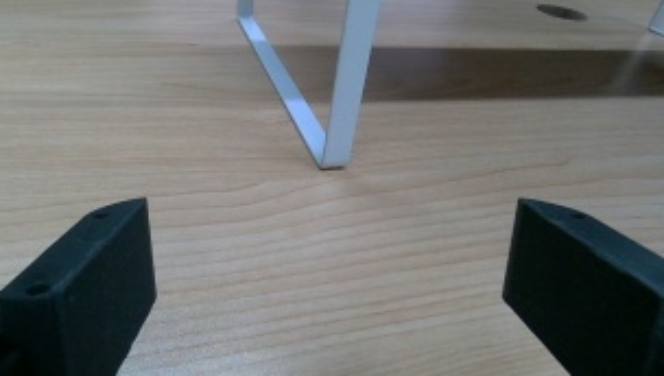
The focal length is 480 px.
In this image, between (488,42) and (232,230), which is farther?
(488,42)

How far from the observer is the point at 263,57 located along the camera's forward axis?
0.381 m

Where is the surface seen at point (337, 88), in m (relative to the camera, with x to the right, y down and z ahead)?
(0.002, -0.051, 0.245)

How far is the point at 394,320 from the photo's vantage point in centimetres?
19.5

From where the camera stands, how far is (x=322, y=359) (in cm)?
17.4

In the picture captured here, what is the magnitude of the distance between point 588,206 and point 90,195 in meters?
0.273

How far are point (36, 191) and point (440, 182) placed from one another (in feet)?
0.714

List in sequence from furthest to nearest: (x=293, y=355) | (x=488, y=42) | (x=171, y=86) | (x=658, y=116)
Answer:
(x=488, y=42) → (x=658, y=116) → (x=171, y=86) → (x=293, y=355)

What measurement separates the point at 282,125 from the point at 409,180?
0.090m

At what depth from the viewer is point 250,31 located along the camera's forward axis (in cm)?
41.9

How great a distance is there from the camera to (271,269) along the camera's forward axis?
0.206 meters

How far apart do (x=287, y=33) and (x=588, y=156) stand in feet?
0.872

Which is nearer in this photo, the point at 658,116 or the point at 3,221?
the point at 3,221

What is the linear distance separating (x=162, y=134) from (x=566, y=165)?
10.08 inches

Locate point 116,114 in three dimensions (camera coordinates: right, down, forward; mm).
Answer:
(-136, -47, 289)

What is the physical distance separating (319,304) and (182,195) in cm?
9.4

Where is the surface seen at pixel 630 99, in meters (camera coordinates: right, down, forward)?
(0.251, -0.075, 0.430)

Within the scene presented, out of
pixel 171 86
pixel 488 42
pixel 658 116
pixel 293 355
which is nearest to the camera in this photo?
pixel 293 355

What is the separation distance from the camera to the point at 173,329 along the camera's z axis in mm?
173

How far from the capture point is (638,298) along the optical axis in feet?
0.236

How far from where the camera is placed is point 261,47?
0.396 meters

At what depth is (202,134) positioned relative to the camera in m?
0.286

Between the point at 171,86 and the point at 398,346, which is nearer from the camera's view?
the point at 398,346
